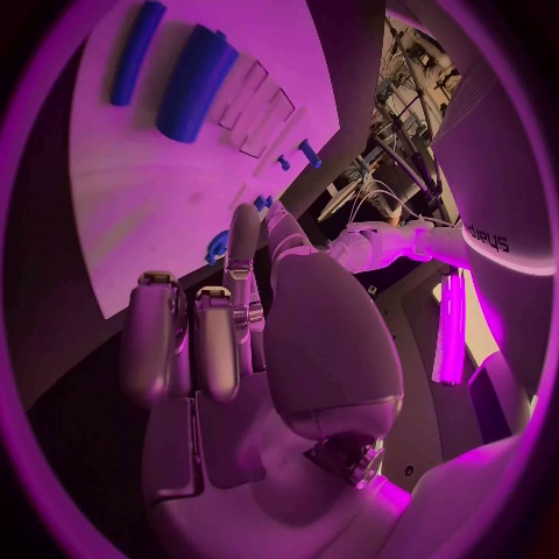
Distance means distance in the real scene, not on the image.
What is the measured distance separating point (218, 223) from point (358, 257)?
0.327 meters

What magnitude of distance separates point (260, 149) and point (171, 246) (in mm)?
171

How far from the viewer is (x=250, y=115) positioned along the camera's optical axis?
118mm

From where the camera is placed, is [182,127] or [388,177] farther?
[388,177]

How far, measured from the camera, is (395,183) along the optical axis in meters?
1.089

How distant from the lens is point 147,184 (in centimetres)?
10.7

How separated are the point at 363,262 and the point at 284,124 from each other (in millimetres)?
318

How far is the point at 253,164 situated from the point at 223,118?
4.05 inches

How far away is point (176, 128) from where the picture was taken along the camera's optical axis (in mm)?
72

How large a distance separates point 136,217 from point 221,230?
18.3 centimetres

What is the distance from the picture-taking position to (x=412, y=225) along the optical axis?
0.386 meters

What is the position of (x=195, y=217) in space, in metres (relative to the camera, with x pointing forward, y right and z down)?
(0.204, -0.117, -0.072)

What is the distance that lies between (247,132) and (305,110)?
106 mm

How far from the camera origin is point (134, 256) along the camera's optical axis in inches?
6.08

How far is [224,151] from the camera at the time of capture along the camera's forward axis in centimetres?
15.1

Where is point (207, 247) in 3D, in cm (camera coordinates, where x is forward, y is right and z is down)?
(31.0, -14.1, -5.2)

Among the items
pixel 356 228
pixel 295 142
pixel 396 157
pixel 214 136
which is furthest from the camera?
pixel 396 157

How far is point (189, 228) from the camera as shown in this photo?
0.215 meters

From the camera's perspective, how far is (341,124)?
0.862 ft

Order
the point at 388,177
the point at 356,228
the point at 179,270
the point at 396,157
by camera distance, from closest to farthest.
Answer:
the point at 179,270 < the point at 356,228 < the point at 396,157 < the point at 388,177

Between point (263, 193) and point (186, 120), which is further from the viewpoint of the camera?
point (263, 193)

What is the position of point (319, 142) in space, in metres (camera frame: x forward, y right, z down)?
(0.271, 0.092, -0.226)

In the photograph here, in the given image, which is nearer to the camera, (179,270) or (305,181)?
(179,270)
